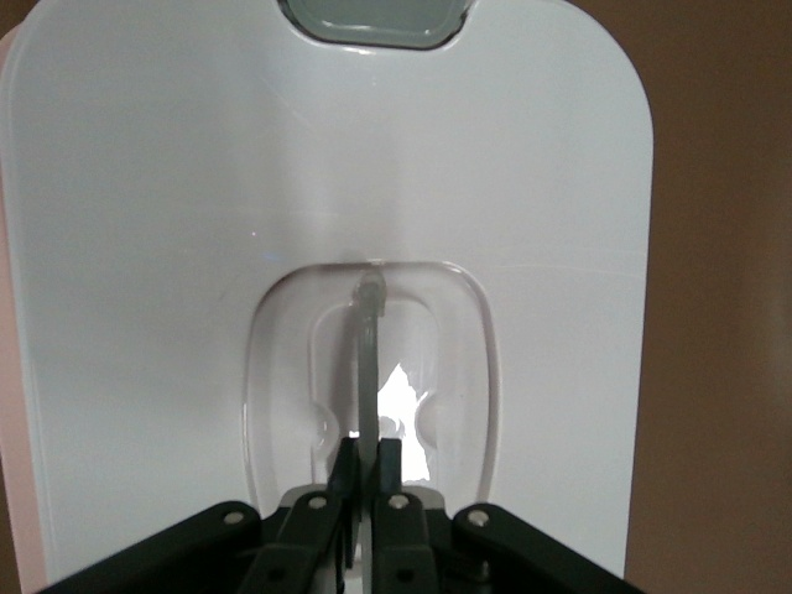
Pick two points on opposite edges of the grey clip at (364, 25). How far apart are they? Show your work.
Actual span ≈ 6.2 cm
Opposite edges: (295, 25), (462, 25)
Apparent span = 462 - 295 = 167 px
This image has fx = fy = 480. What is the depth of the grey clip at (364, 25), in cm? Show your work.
Depth = focal length × actual span / apparent span = 480 × 6.2 / 167 = 17.8 cm
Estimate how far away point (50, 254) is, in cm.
15.8
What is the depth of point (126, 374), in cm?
17.0
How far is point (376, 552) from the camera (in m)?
0.093
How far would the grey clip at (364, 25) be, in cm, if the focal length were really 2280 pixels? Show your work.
Depth = focal length × actual span / apparent span = 2280 × 6.2 / 167 = 84.6 cm
